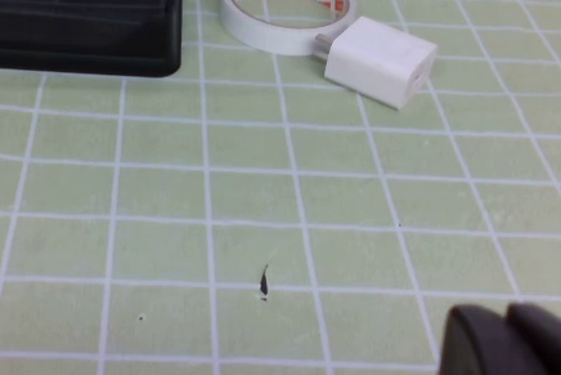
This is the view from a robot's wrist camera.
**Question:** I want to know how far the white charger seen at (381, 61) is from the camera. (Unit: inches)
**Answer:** Approximately 18.6 in.

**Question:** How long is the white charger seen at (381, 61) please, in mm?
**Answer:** It measures roughly 74 mm.

